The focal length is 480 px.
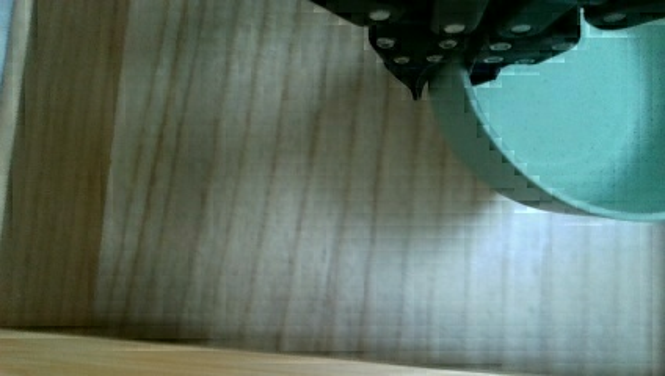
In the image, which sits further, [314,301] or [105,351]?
[314,301]

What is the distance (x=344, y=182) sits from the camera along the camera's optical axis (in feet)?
0.92

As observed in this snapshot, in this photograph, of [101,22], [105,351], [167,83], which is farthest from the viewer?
[167,83]

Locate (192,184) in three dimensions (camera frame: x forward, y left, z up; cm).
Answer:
(27.8, 8.5, -0.1)

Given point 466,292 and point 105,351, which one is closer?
point 105,351

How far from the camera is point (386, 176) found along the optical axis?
281 mm

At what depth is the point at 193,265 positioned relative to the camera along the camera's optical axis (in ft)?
0.89

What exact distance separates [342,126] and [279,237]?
0.244ft

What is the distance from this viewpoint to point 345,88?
0.29 metres

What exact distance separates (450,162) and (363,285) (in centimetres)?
8.8

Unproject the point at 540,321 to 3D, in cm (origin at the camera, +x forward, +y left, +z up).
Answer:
(26.9, -11.1, -7.7)

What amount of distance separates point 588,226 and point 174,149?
242 millimetres

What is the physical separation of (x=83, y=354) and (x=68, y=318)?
8.2cm

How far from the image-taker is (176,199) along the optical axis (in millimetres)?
276

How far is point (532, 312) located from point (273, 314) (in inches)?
5.67

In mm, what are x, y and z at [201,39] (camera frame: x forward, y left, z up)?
(287, 82, 85)

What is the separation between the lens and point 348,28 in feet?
0.95

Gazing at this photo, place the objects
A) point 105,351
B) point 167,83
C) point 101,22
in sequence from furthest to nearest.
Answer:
point 167,83
point 101,22
point 105,351

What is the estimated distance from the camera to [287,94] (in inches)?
11.24

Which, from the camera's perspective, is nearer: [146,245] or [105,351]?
[105,351]

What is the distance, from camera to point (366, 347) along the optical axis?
268 mm

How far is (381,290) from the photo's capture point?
0.27 m

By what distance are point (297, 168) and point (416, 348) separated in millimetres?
121
